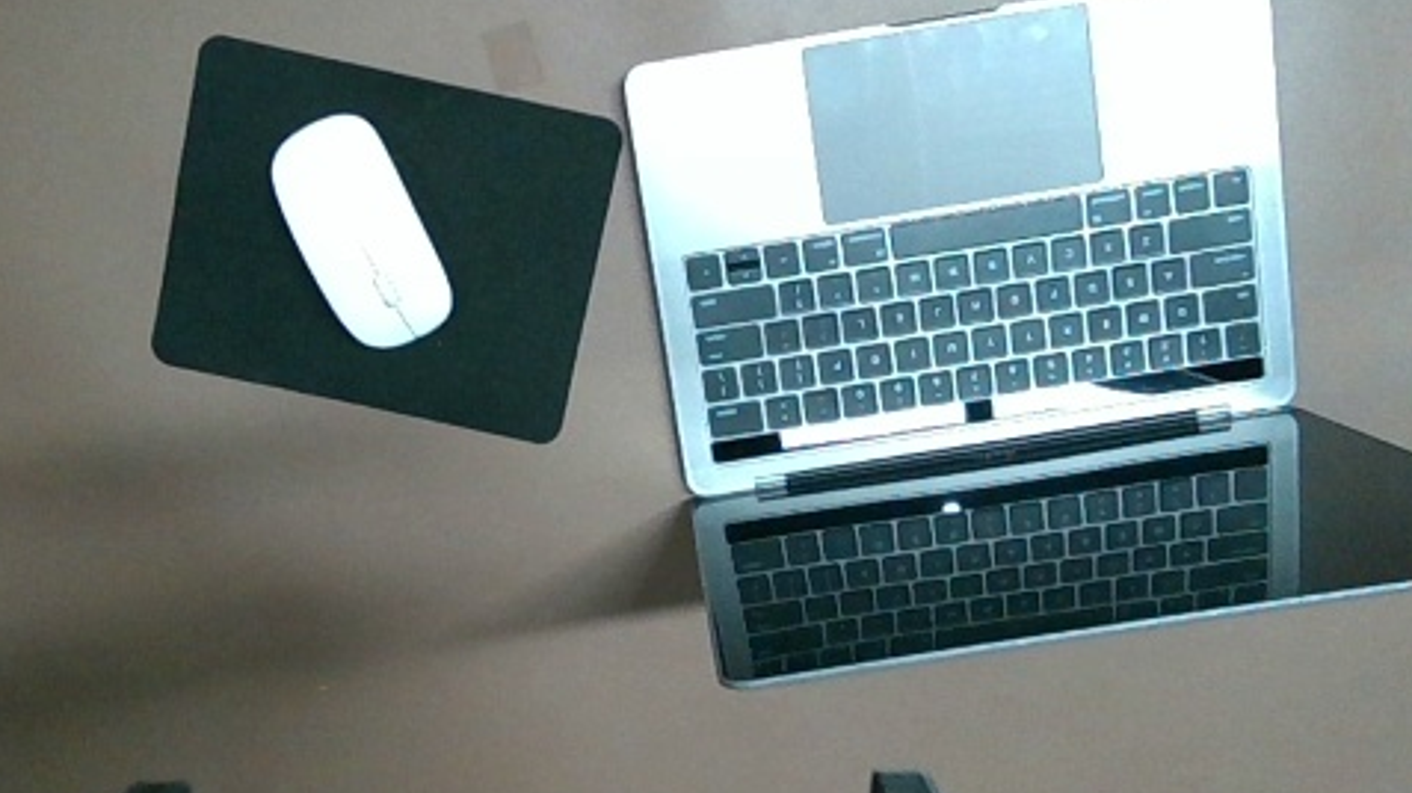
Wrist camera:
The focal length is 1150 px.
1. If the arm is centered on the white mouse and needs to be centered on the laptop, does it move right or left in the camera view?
Right.
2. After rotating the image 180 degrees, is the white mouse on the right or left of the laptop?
Right.
